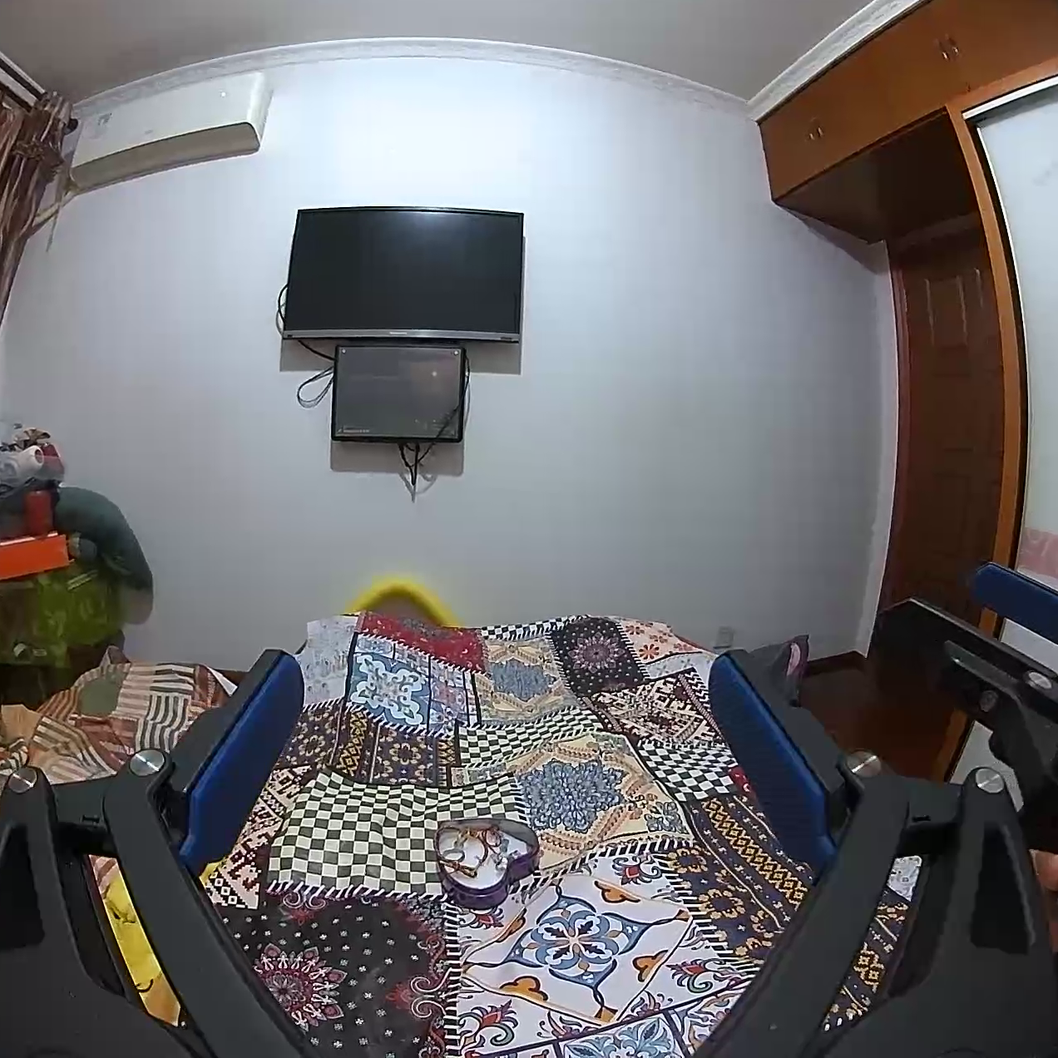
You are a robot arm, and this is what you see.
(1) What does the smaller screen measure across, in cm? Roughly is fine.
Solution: 41 cm
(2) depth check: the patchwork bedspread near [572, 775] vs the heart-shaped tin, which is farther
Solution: the patchwork bedspread
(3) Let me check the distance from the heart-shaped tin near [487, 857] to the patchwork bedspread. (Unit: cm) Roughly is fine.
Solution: 18 cm
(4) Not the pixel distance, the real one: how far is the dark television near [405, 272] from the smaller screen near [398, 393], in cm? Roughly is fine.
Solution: 38 cm
